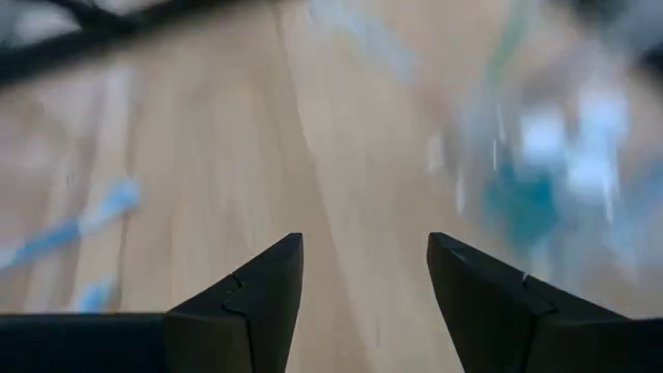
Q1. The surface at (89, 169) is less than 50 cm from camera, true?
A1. yes

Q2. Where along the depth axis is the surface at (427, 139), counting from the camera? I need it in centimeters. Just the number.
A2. 29.5

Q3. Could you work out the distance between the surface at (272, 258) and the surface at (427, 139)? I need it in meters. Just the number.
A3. 0.242

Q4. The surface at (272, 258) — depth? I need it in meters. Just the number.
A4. 0.083

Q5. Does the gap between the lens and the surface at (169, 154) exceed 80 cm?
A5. no

